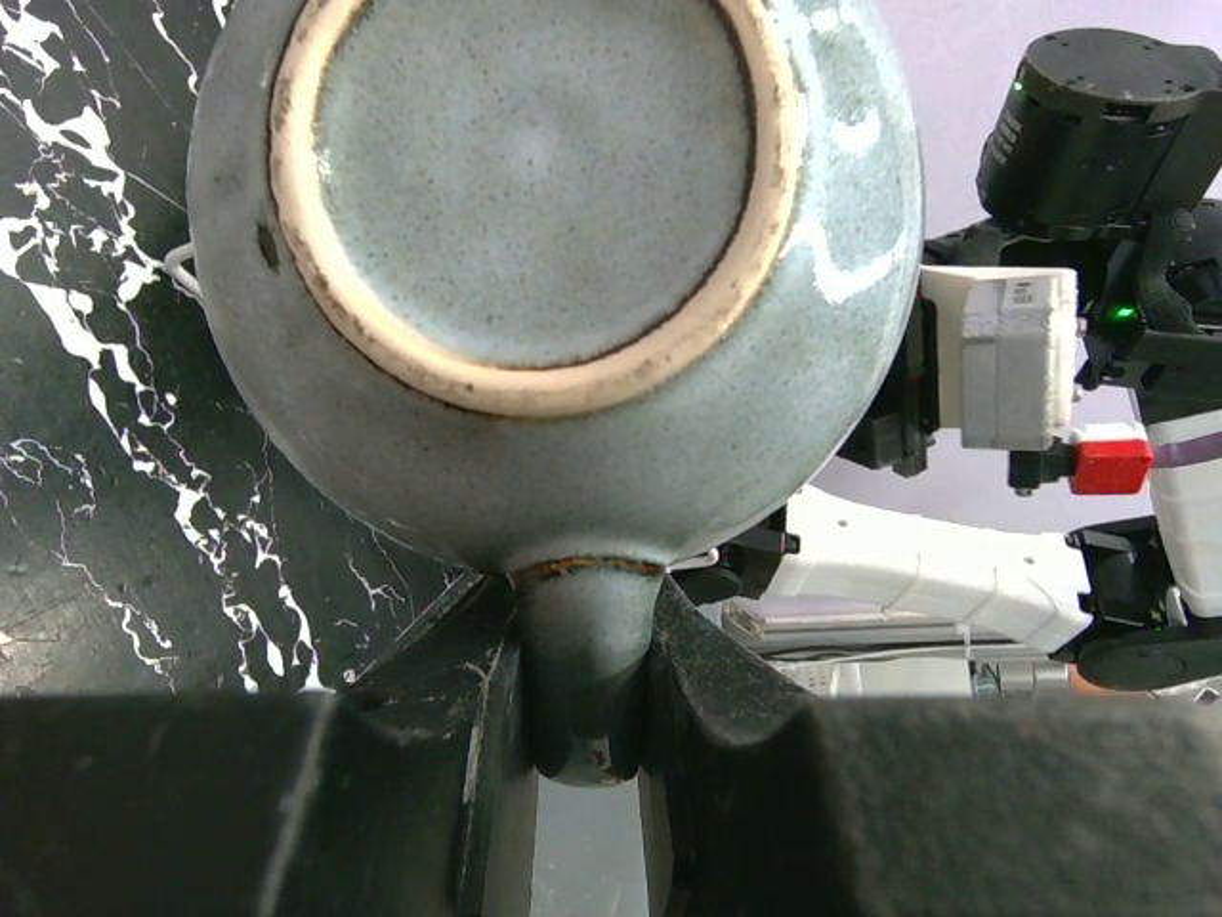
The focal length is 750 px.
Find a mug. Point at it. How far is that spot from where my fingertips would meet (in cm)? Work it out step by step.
Where the fingertips would meet: at (587, 559), depth: about 14.9 cm
Mug: at (558, 268), depth: about 8.0 cm
Ahead = object depth - fingertip depth = 8.0 - 14.9 = -6.9 cm
Right of the fingertips: about -0.2 cm
Down from the fingertips: about -4.0 cm
Distance = sqrt(ahead^2 + right^2 + down^2) = sqrt((-6.9)^2 + (-0.2)^2 + (-4.0)^2) = 8.0 cm
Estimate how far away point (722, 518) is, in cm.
9.4
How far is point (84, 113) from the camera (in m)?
0.264
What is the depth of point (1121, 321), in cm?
28.5
